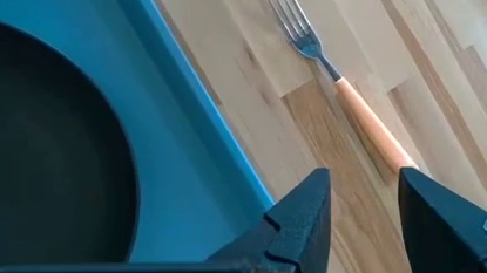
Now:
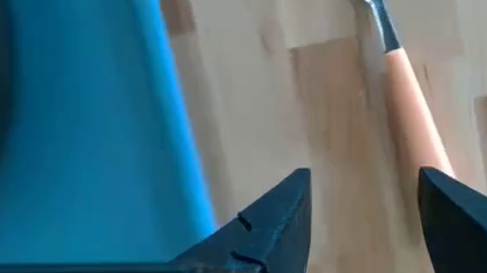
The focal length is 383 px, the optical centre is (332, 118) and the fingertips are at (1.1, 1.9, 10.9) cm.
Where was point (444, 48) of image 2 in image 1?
[362, 71]
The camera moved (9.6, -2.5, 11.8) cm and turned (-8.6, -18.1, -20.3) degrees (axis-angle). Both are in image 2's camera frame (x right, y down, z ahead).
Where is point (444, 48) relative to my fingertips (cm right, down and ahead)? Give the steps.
Same point in image 1: (362, 71)
Lens distortion: small
With the camera's turn undone = (362, 71) rotated by (8.6, 18.1, 20.3) degrees = (519, 43)
Shift in x = 519 - 444 = 75 px
Pixels from centre = 519 - 332 = 187 px
Depth = (focal length * move right - pixels from centre * move ahead) / shift = (383 * 9.6 - 187 * 11.8) / 75 = (3676.8 - 2206.6) / 75 = 1470.2 / 75 = 19.6 cm
Right of the camera = (x - centre x) * depth / focal length = (444 - 332) * 19.6 / 383 = 5.7 cm
Down from the camera = (y - centre y) * depth / focal length = (48 - 118) * 19.6 / 383 = -3.6 cm
From the fingertips = (right, down, depth) - fingertips = (5.7, -3.6, 19.6) - (1.1, 1.9, 10.9) = (4.6, -5.5, 8.7) cm
If I closed now, would that point be between the fingertips? no
